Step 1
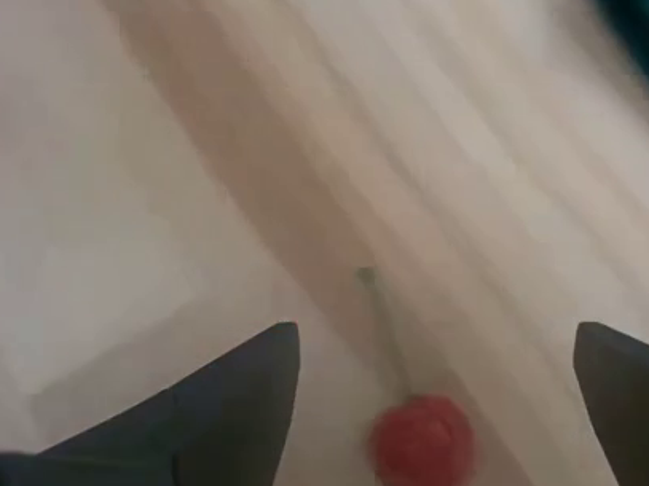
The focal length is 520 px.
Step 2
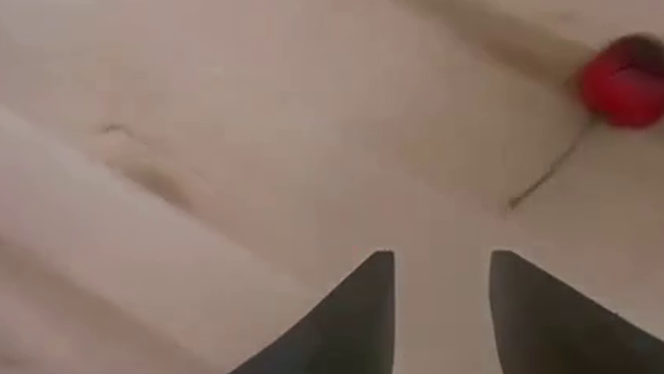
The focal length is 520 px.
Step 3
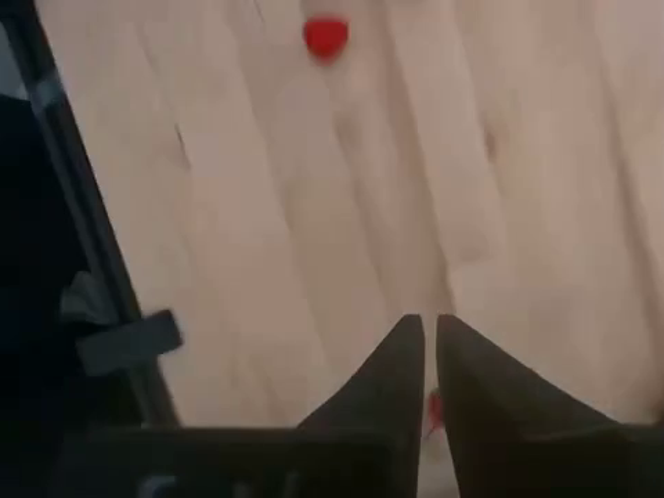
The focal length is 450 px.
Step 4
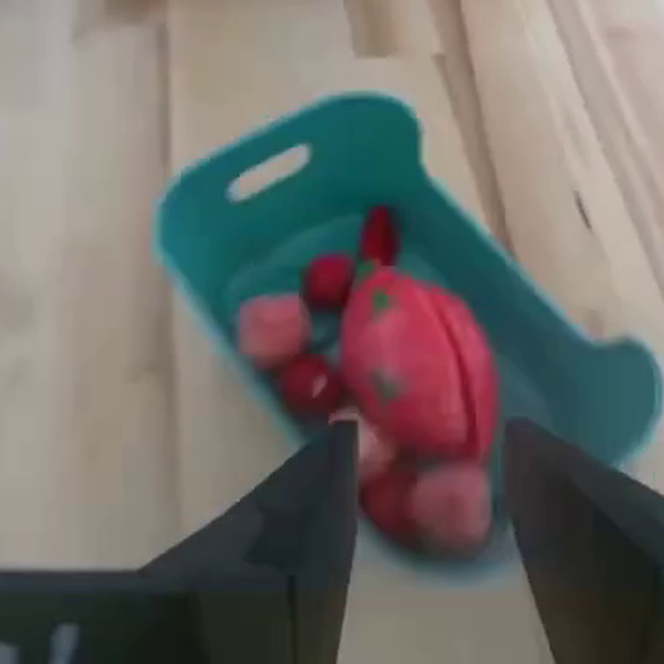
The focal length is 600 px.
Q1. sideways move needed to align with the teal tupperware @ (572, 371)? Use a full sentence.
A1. For the fingers to line up with the teal tupperware @ (572, 371), the hand should shift 5.4 cm to the right.

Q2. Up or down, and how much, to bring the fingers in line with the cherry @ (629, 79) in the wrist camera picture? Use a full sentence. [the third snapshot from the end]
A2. In end-effector coordinates, the vertical delta from the gripper's pointing axis to the cherry @ (629, 79) is 3.3 cm up.

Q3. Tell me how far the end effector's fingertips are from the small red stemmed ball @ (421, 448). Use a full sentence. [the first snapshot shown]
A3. From the fingertips, the distance to the small red stemmed ball @ (421, 448) comes to 3.8 cm.

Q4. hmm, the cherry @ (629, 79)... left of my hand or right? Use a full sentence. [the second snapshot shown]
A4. The side of the gripper that the cherry @ (629, 79) is on is the right.

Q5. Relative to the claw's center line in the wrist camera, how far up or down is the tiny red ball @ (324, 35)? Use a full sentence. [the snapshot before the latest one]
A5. Relative to where the jaws point in the wrist view, the tiny red ball @ (324, 35) is 8.3 cm up.

